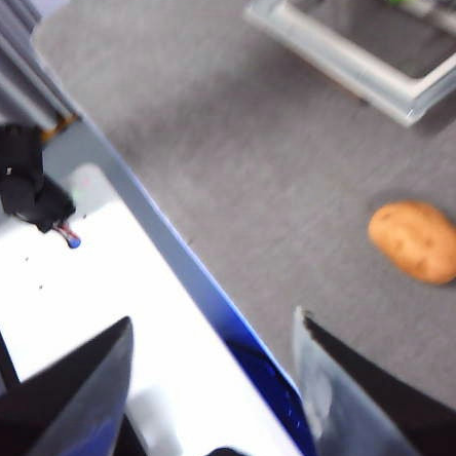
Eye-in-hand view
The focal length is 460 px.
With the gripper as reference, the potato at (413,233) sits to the right.
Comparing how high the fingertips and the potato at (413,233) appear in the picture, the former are lower.
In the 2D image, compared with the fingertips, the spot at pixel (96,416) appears lower.
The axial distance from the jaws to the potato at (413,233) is 0.271 metres.
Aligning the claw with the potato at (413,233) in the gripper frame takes 0.175 metres to the right and 0.074 metres down.
